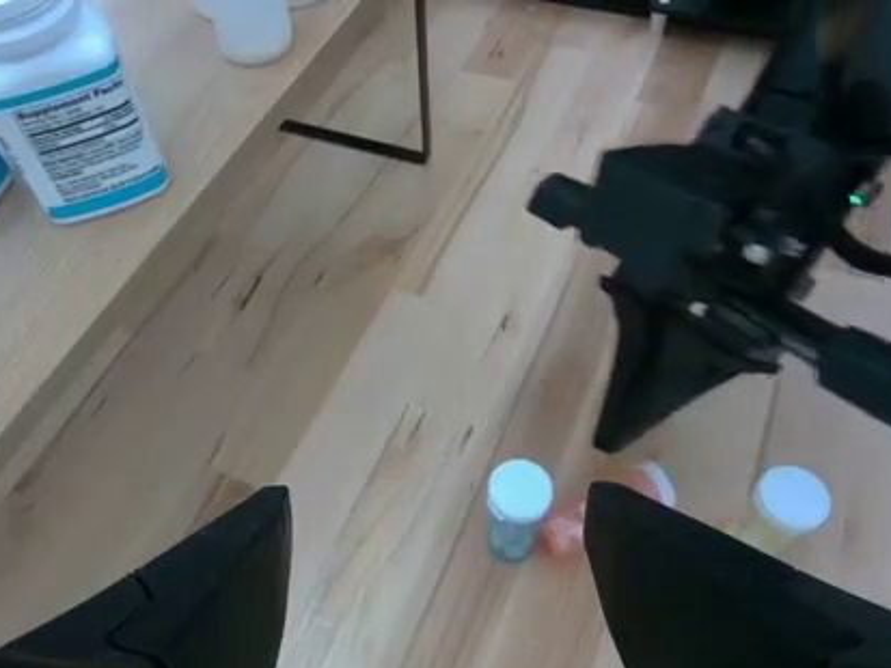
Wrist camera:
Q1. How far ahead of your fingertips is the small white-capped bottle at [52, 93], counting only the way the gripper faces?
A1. around 14.8 cm

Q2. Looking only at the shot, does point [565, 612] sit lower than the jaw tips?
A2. yes

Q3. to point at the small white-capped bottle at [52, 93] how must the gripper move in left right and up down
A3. left: 11.4 cm, up: 7.1 cm

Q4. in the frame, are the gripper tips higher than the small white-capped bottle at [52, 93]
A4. no

